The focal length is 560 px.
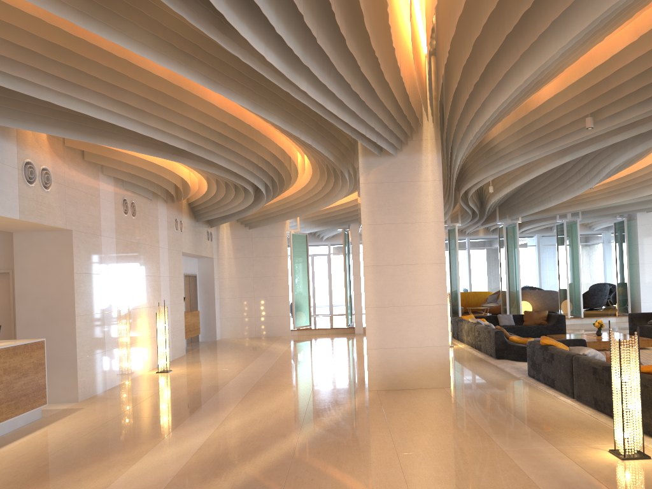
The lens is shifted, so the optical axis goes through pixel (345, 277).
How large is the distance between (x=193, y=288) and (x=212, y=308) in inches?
34.0

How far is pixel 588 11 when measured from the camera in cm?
425

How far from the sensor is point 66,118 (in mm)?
6616

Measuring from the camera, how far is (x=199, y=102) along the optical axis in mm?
6939

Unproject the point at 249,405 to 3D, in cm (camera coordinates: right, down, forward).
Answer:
(-131, 177, 776)

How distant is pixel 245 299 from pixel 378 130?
11.9 m

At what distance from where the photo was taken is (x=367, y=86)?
6.49m

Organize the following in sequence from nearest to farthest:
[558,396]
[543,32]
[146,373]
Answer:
[543,32] → [558,396] → [146,373]

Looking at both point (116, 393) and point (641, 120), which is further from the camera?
point (116, 393)

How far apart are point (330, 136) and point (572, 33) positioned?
4.11 meters

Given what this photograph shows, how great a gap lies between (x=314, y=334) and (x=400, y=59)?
42.8 feet

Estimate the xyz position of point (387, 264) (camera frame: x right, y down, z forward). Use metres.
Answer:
(0.63, -0.19, 8.51)

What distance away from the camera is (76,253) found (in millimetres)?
8603

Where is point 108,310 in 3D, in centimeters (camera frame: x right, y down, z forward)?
(-407, 57, 970)

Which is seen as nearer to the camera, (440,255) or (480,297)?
(440,255)

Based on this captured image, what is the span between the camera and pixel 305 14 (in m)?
4.37

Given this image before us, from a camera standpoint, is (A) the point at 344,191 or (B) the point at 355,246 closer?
(A) the point at 344,191

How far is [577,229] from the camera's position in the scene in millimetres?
18462

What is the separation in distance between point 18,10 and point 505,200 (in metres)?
15.3

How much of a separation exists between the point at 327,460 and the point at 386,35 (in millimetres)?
4518

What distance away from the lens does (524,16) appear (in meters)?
4.88

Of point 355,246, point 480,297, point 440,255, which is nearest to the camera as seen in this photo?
point 440,255

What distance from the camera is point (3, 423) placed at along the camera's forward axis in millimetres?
6626
